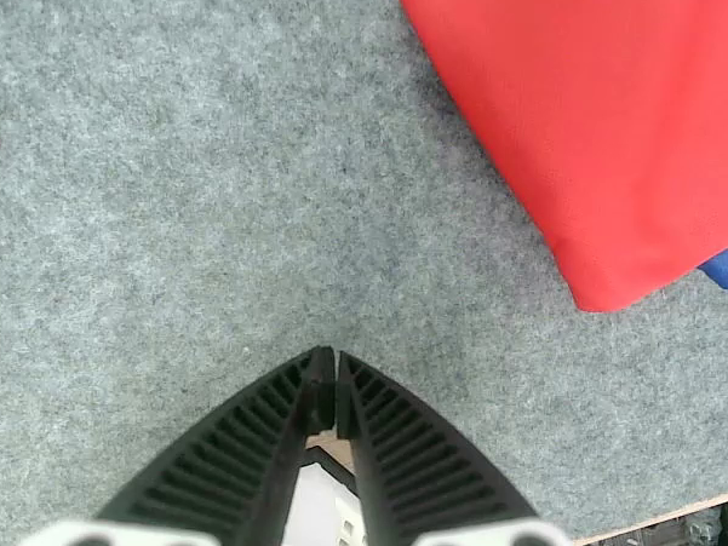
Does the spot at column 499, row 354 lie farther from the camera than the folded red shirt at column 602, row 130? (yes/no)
yes
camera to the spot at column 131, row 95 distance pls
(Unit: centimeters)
around 21.9 centimeters
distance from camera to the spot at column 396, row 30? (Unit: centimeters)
around 21.8 centimeters
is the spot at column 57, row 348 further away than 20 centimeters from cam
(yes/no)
yes
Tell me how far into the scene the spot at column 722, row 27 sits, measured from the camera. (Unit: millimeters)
around 182 millimeters
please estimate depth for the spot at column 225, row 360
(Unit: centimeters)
around 24.0 centimeters
